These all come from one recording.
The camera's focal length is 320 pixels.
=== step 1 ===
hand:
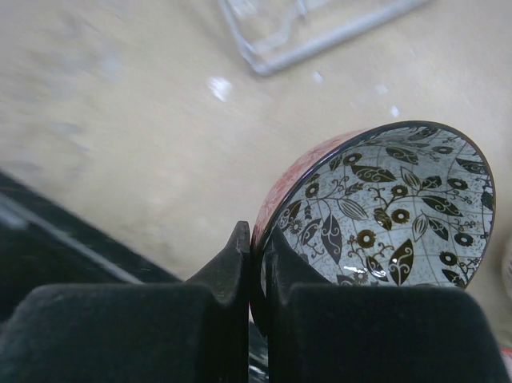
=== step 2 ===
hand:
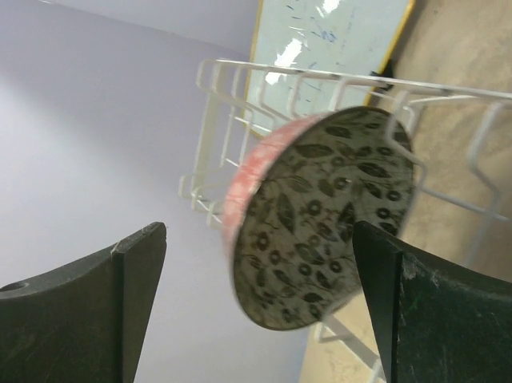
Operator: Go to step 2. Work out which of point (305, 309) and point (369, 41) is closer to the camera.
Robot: point (305, 309)
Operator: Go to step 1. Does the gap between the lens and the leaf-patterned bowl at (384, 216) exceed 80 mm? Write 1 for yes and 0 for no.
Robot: 1
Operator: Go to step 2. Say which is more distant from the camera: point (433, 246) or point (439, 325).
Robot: point (433, 246)
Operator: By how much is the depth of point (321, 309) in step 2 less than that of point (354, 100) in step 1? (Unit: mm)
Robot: 90 mm
